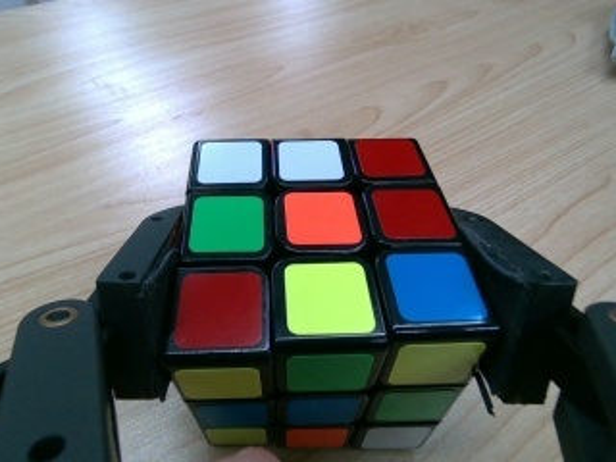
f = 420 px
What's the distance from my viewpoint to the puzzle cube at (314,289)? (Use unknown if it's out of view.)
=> ~71 mm
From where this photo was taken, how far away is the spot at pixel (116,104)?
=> ~211 mm
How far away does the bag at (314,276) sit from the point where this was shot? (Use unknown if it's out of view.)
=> unknown
